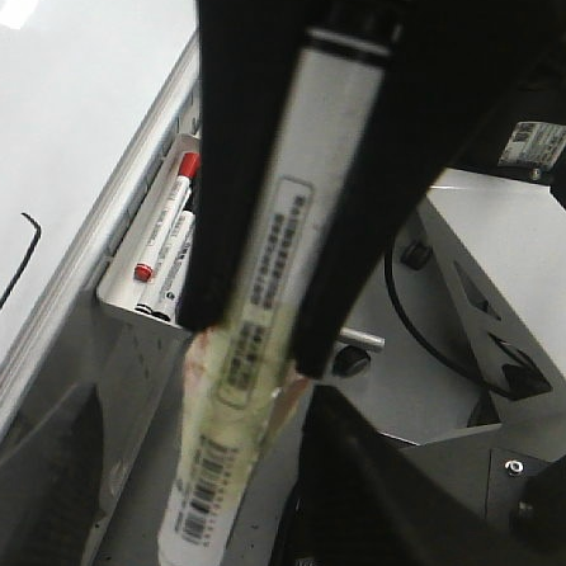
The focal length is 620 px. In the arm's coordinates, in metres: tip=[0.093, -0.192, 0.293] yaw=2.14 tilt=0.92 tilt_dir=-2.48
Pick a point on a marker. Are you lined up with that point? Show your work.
Marker: pixel (173, 244)
Where the gripper would land if lowered vertically: (203, 433)
Offset right in the picture ~ -0.059 m
Offset up in the picture ~ 0.264 m
Picture right, in the arm's axes = (cos(yaw), sin(yaw)) = (cos(2.14), sin(2.14)) = (-0.539, 0.842)
Picture up, in the arm's axes = (-sin(yaw), cos(yaw)) = (-0.842, -0.539)
Move = offset right * picture right + offset up * picture up = -0.059 * (-0.539, 0.842) + 0.264 * (-0.842, -0.539) = (-0.190, -0.192) m
Goal = tip + move = (0.093, -0.192) + (-0.190, -0.192) = (-0.097, -0.384) m
Length of the move = sqrt((-0.190)**2 + (-0.192)**2) = 0.270 m
Lined up (within 0.02 m)? 0.270 >= 0.02, so no
